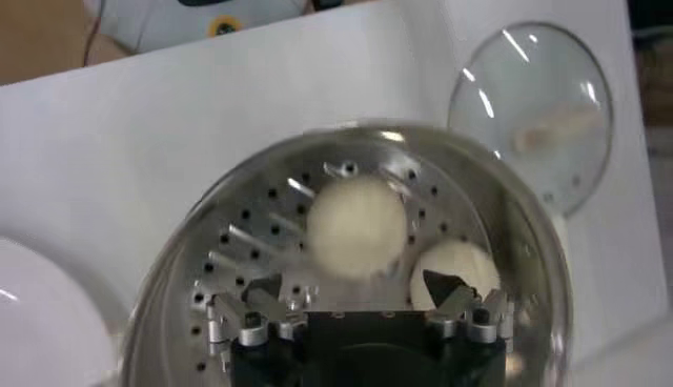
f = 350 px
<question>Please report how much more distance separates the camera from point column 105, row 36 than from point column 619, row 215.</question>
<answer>about 26.8cm</answer>
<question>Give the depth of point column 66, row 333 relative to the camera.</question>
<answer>about 34.4cm</answer>
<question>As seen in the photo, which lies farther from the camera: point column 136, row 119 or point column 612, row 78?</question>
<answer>point column 612, row 78</answer>
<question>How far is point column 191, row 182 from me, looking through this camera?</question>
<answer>about 37.8cm</answer>
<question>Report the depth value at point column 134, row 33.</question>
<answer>about 81.7cm</answer>
